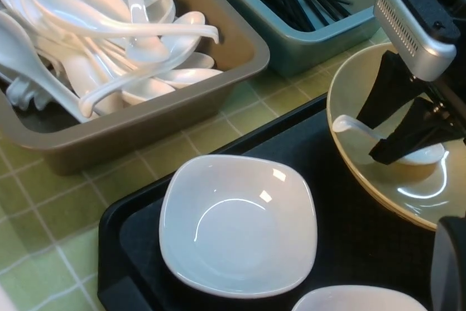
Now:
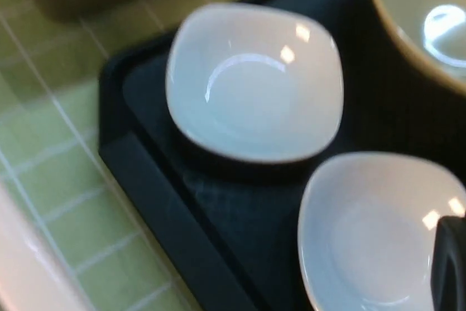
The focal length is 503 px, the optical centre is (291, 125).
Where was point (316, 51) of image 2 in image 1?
[291, 191]
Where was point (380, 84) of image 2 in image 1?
[350, 218]
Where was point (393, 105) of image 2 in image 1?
[362, 238]
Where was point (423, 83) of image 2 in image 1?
[388, 216]
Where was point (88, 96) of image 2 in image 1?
[89, 243]
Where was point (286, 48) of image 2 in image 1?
[264, 190]
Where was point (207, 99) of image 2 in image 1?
[196, 240]
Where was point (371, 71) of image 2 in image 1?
[341, 207]
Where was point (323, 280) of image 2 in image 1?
out of view
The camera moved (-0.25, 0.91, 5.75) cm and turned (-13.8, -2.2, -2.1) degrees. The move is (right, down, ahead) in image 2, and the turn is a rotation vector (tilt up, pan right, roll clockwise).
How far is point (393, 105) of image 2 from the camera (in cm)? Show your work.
Match in image 1: (362, 238)
Lens distortion: small
With the camera's turn undone = (362, 238) rotated by (13.8, 2.2, 2.1) degrees = (378, 118)
Parallax in x = 378 - 393 = -15 px
Pixels from centre = 378 - 291 = 87 px
Depth = (focal length × move right - pixels from centre × move ahead) / parallax = (503 × (-0.25) - 87 × 5.75) / (-15) = (-125.75 - 500.25) / (-15) = -626 / (-15) = 41.7 cm
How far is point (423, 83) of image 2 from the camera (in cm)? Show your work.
Match in image 1: (388, 216)
Lens distortion: small
With the camera's turn undone = (388, 216) rotated by (13.8, 2.2, 2.1) degrees = (405, 98)
Parallax in x = 405 - 423 = -18 px
Pixels from centre = 405 - 291 = 114 px
Depth = (focal length × move right - pixels from centre × move ahead) / parallax = (503 × (-0.25) - 114 × 5.75) / (-18) = (-125.75 - 655.5) / (-18) = -781.25 / (-18) = 43.4 cm
